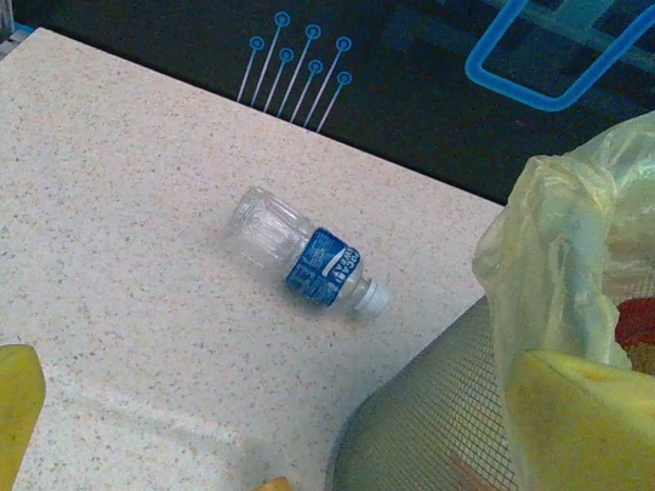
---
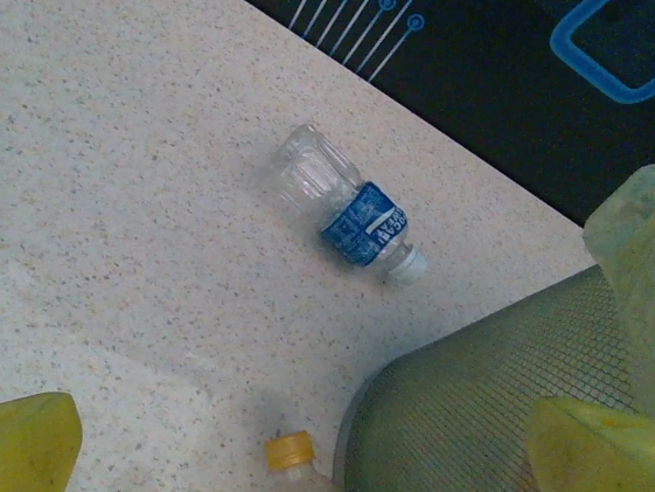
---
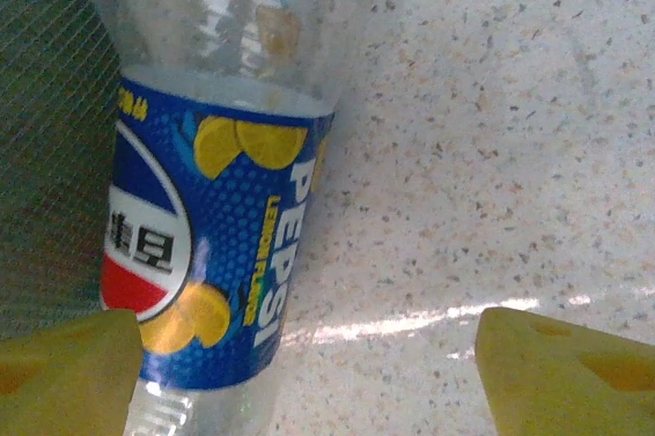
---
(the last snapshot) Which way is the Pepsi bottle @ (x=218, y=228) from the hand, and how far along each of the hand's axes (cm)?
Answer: left by 2.1 cm, up by 1.1 cm, forward by 2.0 cm
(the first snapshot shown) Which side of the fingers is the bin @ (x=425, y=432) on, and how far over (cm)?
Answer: right by 8.2 cm
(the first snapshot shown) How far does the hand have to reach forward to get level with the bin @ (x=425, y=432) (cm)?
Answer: around 10.1 cm
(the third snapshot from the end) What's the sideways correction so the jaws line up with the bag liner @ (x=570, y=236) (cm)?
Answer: right by 10.3 cm
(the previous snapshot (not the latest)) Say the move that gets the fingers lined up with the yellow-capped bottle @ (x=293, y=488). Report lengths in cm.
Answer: left by 0.4 cm, down by 18.2 cm
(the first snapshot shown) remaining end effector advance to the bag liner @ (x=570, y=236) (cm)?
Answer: around 7.3 cm
